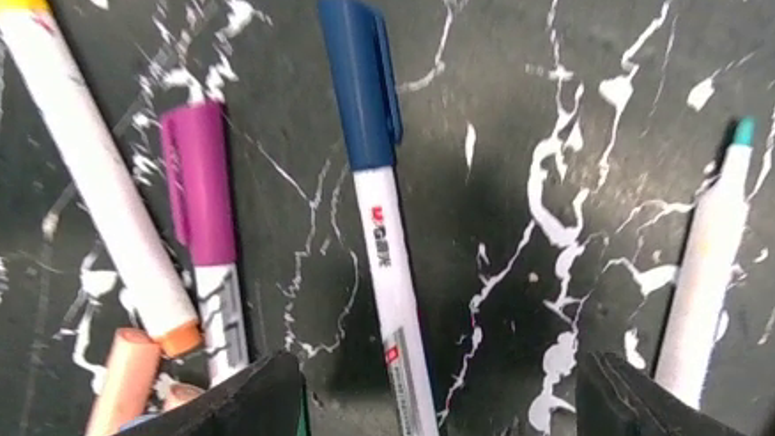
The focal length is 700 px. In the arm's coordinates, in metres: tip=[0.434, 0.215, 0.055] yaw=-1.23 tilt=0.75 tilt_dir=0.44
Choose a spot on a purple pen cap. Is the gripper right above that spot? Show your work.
Purple pen cap: at (193, 132)
Spot straight below the gripper: (453, 328)
Error right in the picture ~ -0.063 m
Error up in the picture ~ 0.050 m
Picture right, in the arm's axes = (cos(yaw), sin(yaw)) = (cos(-1.23), sin(-1.23)) = (0.334, -0.942)
Picture up, in the arm's axes = (-sin(yaw), cos(yaw)) = (0.942, 0.334)
Move = error right * picture right + error up * picture up = -0.063 * (0.334, -0.942) + 0.050 * (0.942, 0.334) = (0.026, 0.076) m
Target = tip + move = (0.434, 0.215) + (0.026, 0.076) = (0.460, 0.291) m
Length of the move = sqrt(0.026**2 + 0.076**2) = 0.080 m
Lined up (within 0.02 m)? 0.080 >= 0.02, so no
